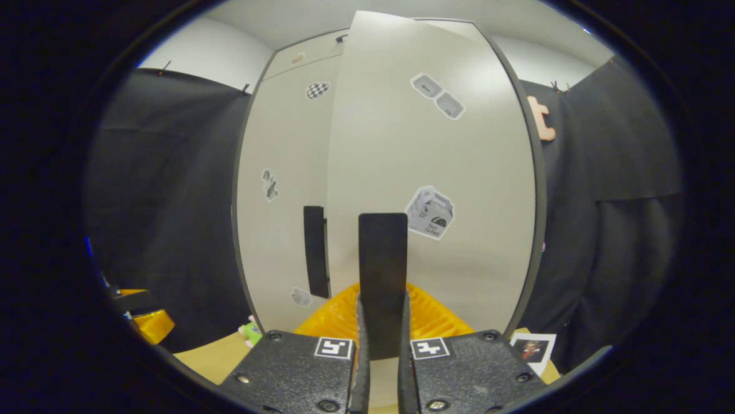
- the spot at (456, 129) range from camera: 187 mm
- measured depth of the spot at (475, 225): 188 mm
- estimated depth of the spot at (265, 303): 342 mm
